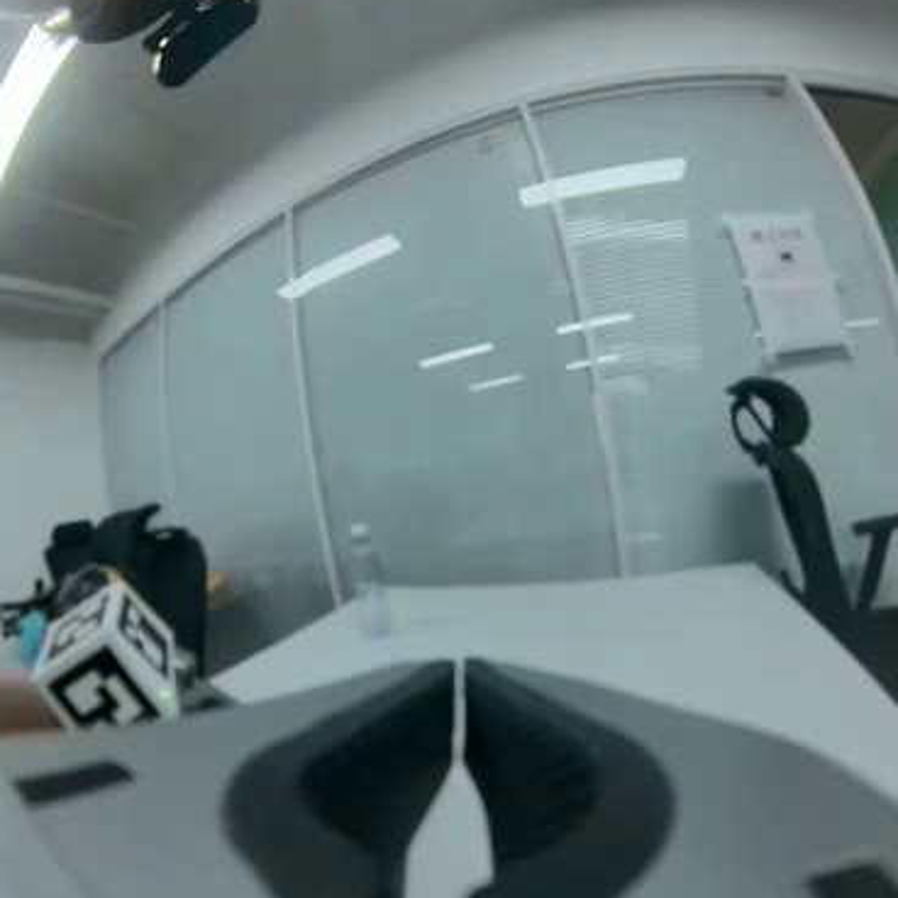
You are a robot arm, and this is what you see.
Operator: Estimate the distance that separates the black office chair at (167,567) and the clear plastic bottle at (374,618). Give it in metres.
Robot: 0.514 meters
